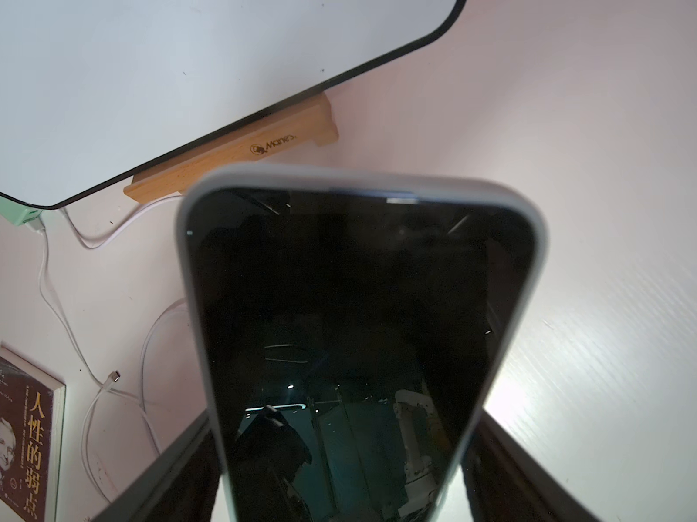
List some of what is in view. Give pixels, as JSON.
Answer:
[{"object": "dark phone", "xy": [354, 316]}]

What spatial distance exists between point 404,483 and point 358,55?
20.8 cm

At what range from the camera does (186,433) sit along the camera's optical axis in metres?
0.079

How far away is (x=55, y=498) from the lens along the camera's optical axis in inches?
15.85

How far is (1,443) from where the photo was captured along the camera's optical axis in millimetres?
415

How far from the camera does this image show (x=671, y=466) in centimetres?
20.1

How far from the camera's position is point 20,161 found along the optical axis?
9.26 inches

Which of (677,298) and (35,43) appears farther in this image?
(677,298)

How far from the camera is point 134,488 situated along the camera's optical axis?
0.062 metres

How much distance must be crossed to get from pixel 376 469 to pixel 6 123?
1.064 feet

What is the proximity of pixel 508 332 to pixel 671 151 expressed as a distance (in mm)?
215

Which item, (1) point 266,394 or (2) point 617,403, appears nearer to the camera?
(1) point 266,394

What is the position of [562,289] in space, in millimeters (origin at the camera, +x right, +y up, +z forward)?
(150, -19, 212)

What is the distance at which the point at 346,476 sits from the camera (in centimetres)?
9.7

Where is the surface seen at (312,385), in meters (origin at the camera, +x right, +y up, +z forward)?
(-0.010, -0.033, 0.083)

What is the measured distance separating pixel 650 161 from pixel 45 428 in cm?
68.2

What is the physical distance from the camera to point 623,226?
0.200 m

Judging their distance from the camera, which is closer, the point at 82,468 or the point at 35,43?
the point at 35,43
